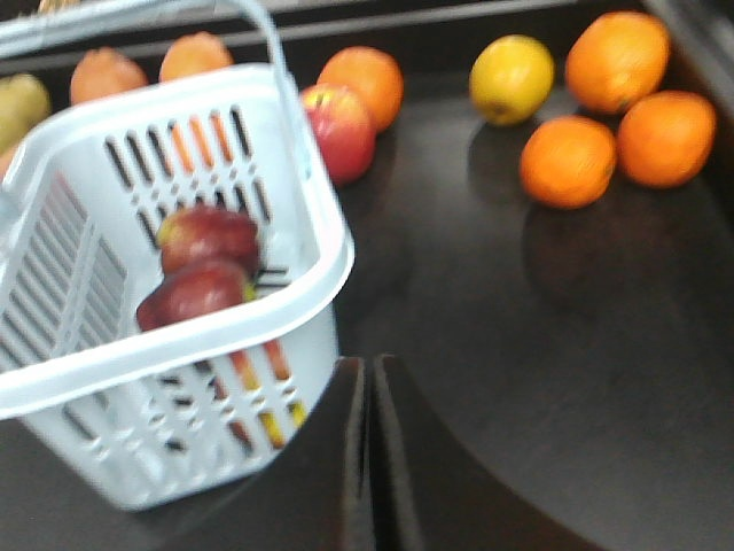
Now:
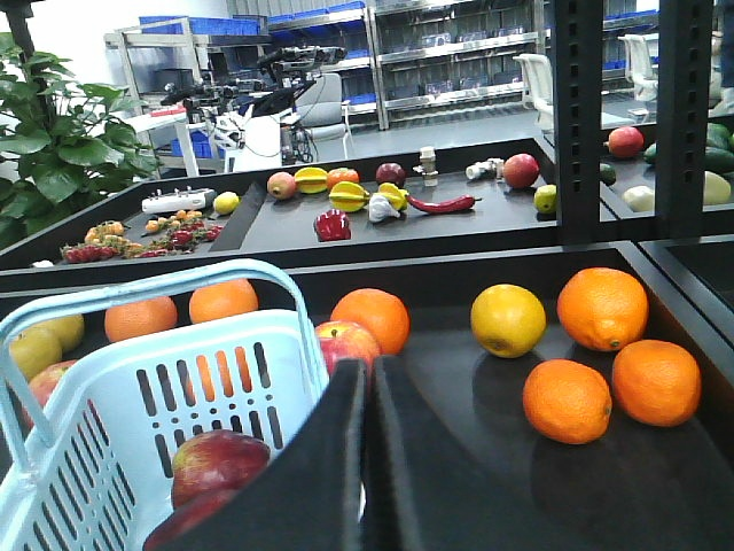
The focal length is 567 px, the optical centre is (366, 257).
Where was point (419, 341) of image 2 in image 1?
[412, 111]
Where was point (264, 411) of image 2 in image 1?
[249, 183]
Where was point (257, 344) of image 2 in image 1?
[234, 108]
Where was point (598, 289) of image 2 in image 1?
[614, 40]
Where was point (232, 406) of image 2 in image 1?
[214, 179]
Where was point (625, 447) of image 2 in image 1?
[622, 208]
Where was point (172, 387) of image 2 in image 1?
[146, 159]
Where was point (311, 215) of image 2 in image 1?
out of view
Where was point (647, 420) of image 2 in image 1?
[649, 180]
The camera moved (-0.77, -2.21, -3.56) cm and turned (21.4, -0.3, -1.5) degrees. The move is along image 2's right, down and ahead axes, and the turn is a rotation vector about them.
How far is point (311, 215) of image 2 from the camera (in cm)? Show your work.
In image 1: out of view, so can't triangulate
Estimated depth ≈ 136.2 cm
